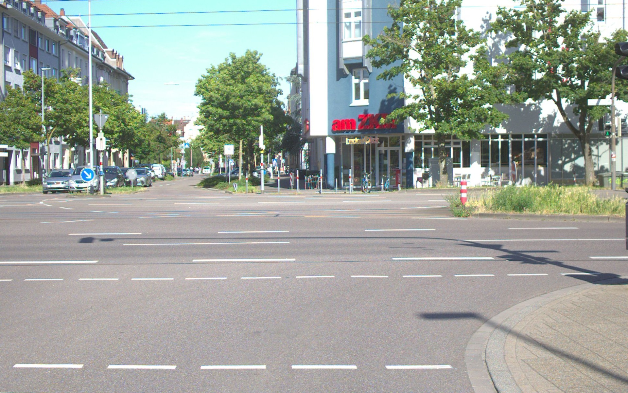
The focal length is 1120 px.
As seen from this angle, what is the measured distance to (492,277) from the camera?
14.6 m

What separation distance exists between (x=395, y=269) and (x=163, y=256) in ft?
13.8

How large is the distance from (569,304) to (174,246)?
9509 mm

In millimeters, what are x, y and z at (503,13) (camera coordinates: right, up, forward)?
(10601, 9802, 61862)

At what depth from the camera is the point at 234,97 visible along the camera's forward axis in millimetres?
75693

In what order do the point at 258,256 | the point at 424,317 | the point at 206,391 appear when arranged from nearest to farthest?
the point at 206,391
the point at 424,317
the point at 258,256

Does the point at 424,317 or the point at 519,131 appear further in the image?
the point at 519,131

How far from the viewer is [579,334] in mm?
10102

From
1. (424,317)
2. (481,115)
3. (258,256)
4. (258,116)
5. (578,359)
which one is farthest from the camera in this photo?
(258,116)

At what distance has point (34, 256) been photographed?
18008 millimetres

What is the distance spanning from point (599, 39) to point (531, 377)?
158ft

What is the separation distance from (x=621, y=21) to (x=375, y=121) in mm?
14771

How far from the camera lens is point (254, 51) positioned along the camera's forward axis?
76879mm

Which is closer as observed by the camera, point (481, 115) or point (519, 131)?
point (481, 115)

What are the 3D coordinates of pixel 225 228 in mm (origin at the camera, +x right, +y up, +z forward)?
(-1867, -773, 24090)

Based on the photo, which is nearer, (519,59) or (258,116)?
(519,59)

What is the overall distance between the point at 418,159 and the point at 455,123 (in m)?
10.9

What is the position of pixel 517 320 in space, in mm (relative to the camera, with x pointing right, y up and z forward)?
(2048, -1261, 11167)

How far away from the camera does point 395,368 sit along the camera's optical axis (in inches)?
341

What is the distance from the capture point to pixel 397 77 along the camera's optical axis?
52.9 metres

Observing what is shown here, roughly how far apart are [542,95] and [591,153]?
5.52 metres

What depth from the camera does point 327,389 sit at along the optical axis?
7926 mm

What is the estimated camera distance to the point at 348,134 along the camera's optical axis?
64.1 meters
